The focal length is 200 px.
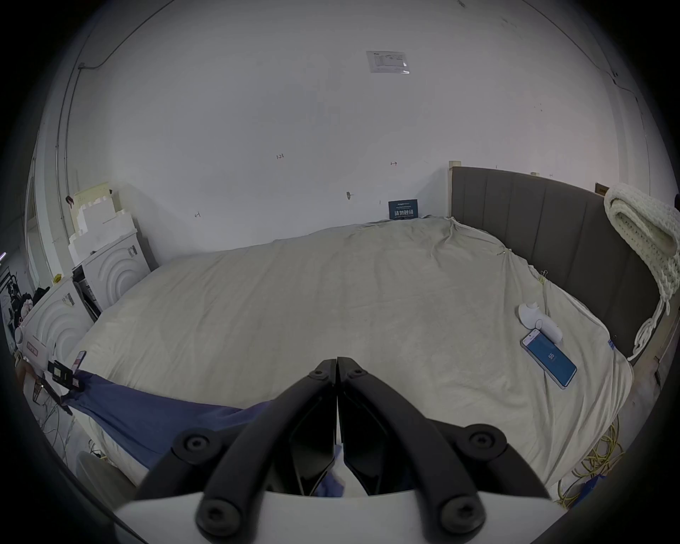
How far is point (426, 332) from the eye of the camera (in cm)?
38.3

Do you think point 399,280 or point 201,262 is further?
point 201,262

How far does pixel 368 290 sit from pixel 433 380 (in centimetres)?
29.8

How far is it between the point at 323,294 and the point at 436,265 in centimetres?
36.2

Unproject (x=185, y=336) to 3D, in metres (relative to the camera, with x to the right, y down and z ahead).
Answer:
(-0.443, 0.184, 0.445)

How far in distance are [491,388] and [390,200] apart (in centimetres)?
104.9

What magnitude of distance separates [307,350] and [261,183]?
0.996 meters

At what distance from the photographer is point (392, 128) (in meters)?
0.893

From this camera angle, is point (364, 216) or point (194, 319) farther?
point (364, 216)

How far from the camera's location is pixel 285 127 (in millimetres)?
878

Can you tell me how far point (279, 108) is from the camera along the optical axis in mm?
823

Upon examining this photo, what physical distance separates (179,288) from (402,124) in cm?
139.6

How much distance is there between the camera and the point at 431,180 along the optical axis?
3.375 ft

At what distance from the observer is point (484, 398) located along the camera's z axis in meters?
0.233

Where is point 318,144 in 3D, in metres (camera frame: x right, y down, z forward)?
(-0.120, -0.685, 0.937)

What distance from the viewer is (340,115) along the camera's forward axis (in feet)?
2.825

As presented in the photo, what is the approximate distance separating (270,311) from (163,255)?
4.673ft

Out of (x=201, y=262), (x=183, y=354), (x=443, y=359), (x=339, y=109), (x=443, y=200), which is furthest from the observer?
(x=443, y=200)

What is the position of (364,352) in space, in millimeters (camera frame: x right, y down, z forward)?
(48, 155, 371)

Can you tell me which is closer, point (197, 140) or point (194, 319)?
point (194, 319)

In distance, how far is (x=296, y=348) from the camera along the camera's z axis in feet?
1.311

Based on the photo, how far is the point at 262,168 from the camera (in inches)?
38.68

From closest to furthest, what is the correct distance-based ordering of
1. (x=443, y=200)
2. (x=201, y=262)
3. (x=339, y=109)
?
(x=339, y=109)
(x=201, y=262)
(x=443, y=200)
